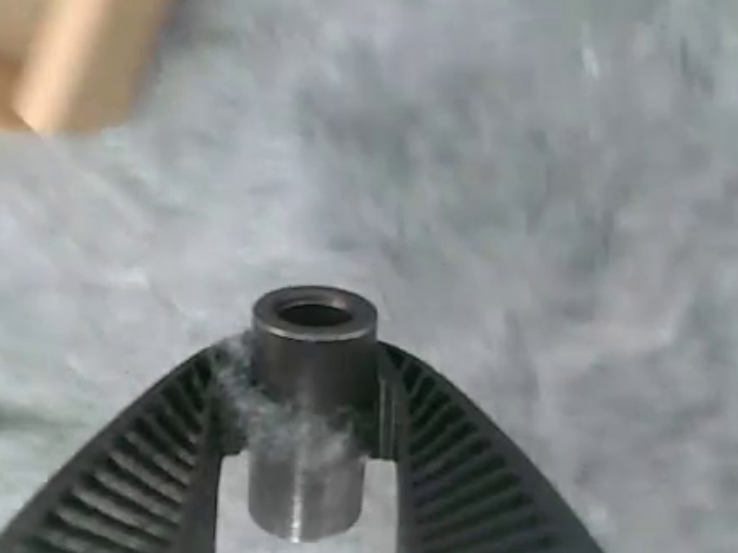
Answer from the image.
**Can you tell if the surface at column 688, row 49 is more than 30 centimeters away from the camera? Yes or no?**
no

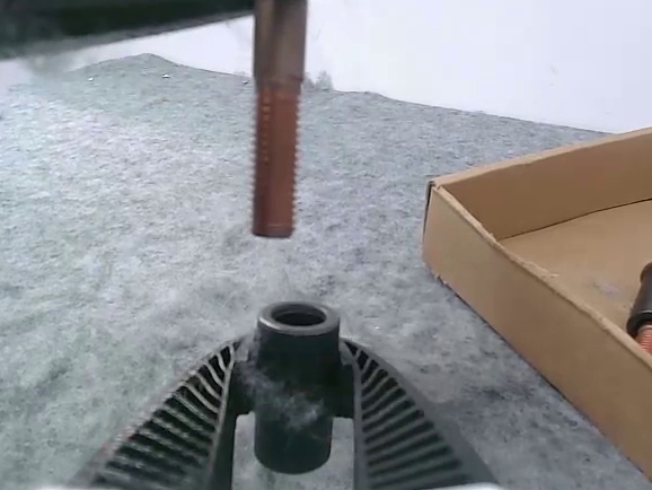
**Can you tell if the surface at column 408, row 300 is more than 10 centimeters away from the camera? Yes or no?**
yes

